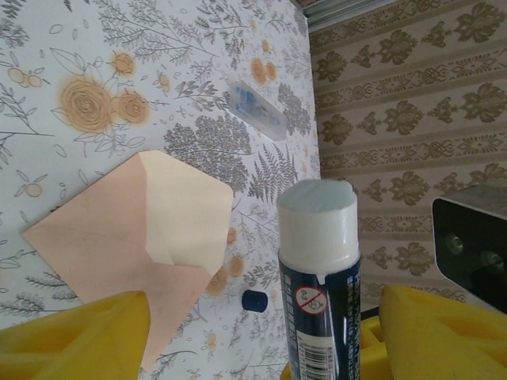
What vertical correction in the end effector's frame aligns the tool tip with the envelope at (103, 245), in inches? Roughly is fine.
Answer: down: 3
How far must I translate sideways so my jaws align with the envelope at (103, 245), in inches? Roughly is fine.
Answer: left: 5
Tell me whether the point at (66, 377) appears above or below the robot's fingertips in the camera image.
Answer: below
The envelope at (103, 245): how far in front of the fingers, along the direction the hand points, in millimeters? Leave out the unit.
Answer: 130
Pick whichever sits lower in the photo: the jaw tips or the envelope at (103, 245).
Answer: the jaw tips
